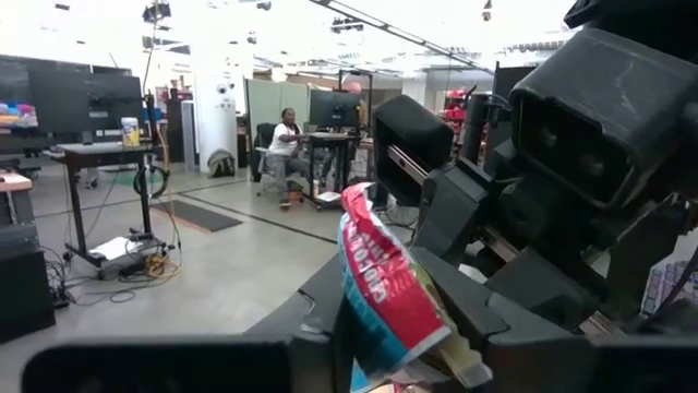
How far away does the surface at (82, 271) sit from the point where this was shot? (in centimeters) 281.4 cm
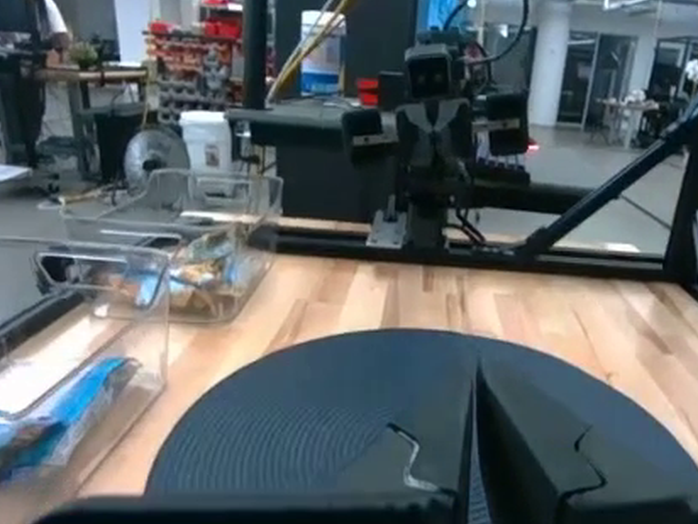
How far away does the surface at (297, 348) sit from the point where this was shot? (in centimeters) 43.0 cm
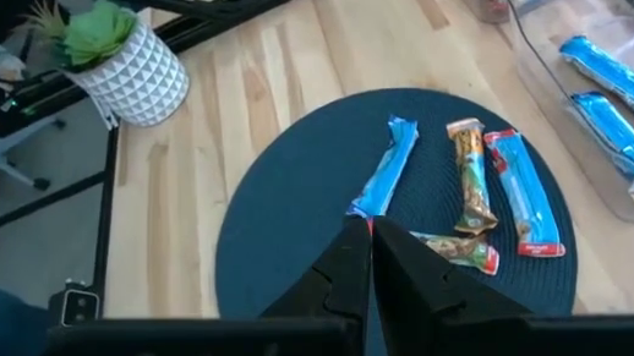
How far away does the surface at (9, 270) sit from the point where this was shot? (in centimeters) 189.1 cm
